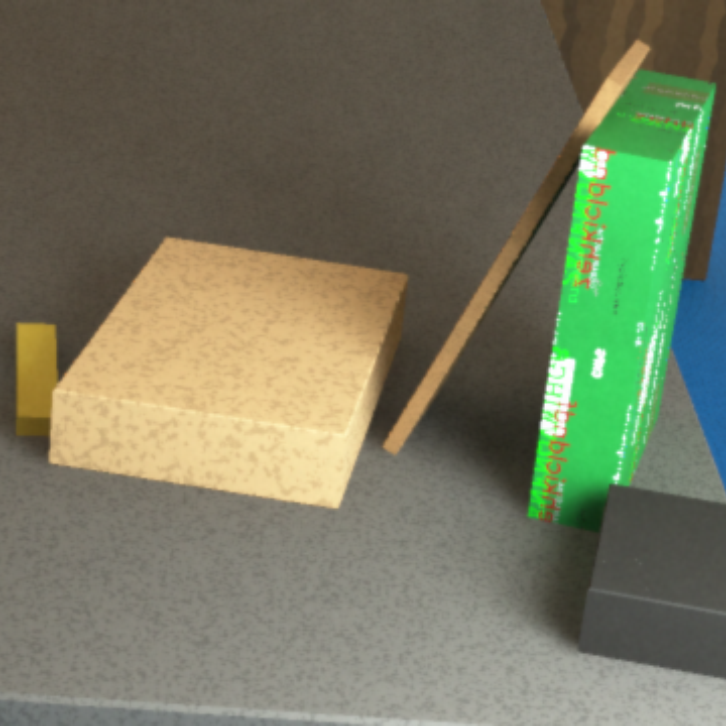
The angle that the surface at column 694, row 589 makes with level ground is 0 deg.
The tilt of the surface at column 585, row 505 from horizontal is 90 deg.
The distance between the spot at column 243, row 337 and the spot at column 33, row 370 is 4 inches.
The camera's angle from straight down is 67 deg.
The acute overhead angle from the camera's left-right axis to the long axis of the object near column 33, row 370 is 82 deg.
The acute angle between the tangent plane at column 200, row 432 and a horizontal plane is 90 deg.
